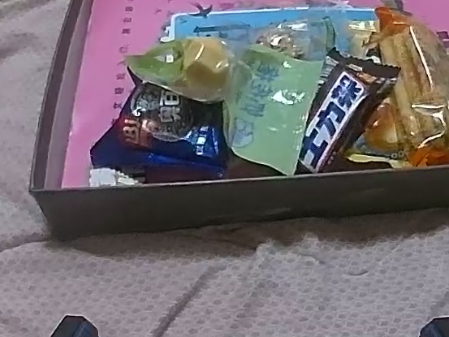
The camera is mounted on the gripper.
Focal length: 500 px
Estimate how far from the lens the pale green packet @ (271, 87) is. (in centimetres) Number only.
24.8
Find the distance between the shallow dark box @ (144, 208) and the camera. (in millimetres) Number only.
220
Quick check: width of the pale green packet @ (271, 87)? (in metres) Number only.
0.041
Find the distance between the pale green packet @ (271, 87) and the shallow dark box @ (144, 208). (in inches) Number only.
3.4
